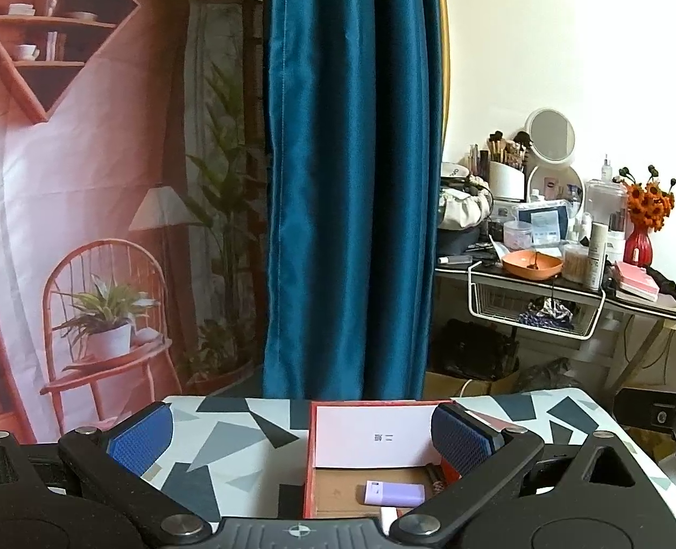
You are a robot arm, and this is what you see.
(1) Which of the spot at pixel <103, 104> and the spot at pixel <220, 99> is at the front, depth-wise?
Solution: the spot at pixel <103, 104>
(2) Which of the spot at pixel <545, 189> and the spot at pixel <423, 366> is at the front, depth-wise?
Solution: the spot at pixel <423, 366>
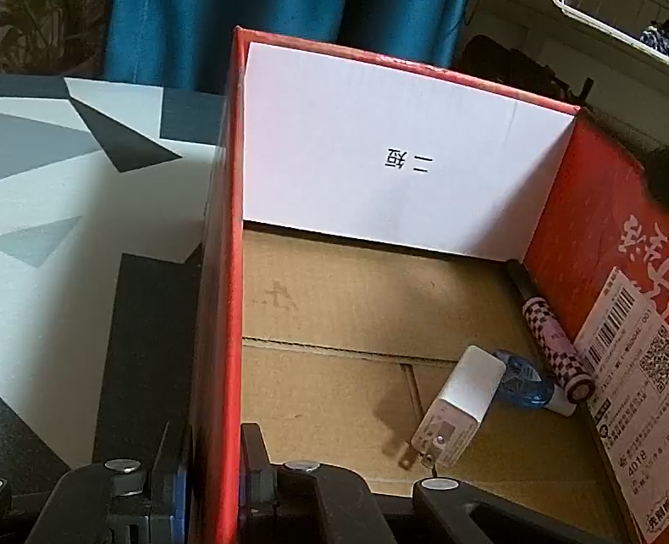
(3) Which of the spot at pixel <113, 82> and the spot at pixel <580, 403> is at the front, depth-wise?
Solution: the spot at pixel <580, 403>
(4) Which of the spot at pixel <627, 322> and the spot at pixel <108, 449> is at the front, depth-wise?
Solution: the spot at pixel <108, 449>
